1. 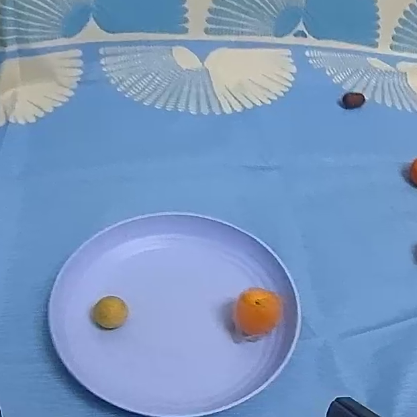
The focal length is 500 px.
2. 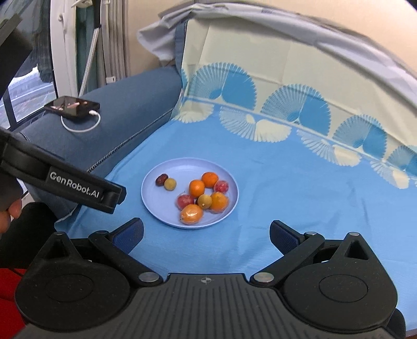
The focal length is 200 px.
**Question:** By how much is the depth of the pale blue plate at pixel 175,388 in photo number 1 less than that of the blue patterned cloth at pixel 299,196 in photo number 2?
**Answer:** 5.6 centimetres

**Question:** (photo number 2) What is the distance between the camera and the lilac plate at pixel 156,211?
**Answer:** 35.7 centimetres

